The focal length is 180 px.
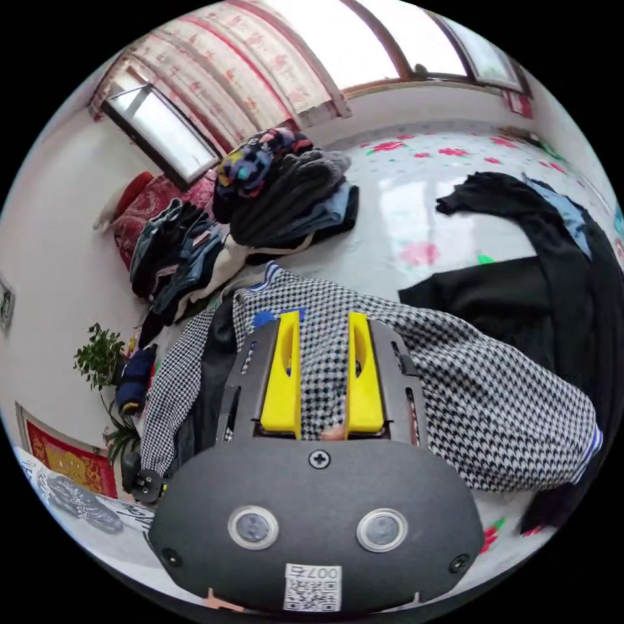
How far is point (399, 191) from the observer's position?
0.425 metres

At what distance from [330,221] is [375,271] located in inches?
6.42

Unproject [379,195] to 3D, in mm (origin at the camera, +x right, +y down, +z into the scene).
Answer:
(210, -374, 456)

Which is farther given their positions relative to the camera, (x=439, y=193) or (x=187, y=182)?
(x=187, y=182)

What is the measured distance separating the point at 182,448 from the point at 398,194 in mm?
885

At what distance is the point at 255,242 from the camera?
1.608 ft

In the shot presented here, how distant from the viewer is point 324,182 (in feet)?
1.073

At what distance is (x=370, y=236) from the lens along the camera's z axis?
15.29 inches

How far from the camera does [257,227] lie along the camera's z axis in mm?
448

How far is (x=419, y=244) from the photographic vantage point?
315 millimetres

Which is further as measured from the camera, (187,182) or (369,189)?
(187,182)

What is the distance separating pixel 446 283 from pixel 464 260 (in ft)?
0.317

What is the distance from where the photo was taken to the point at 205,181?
3.472ft

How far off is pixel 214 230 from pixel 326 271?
0.498 metres

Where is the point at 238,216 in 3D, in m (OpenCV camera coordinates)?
(-0.197, -0.282, 0.436)

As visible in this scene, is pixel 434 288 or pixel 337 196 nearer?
pixel 434 288

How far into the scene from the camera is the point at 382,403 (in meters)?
0.064

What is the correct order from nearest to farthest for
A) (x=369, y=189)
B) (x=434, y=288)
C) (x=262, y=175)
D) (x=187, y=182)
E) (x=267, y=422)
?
(x=267, y=422), (x=434, y=288), (x=262, y=175), (x=369, y=189), (x=187, y=182)

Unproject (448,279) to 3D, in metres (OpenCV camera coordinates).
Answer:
(0.212, -0.061, 0.230)

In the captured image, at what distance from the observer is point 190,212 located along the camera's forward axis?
0.478m

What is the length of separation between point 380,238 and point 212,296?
0.568m

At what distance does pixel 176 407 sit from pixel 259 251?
1.615ft

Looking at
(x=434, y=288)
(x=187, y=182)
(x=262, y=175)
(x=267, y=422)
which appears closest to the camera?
(x=267, y=422)
